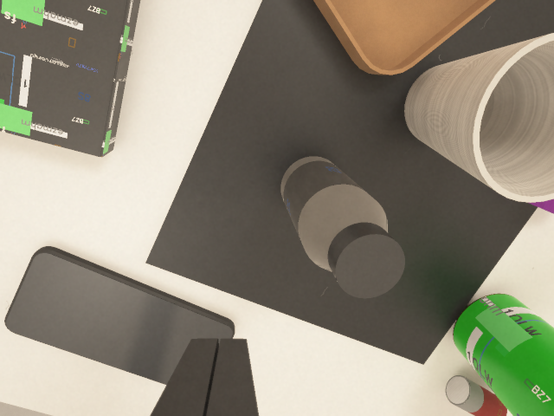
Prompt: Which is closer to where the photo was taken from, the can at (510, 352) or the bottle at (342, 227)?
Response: It looks like the bottle is nearer.

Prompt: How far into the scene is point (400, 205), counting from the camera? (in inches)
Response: Point (400, 205) sits about 11.1 in away.

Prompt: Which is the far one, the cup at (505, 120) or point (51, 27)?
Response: It would be the cup at (505, 120).

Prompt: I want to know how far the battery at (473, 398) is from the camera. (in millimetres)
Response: Somewhere near 327 mm.

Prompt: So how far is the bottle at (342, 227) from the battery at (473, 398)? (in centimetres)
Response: 26.4 cm or so.

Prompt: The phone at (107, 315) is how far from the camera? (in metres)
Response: I'd say 0.276 m.

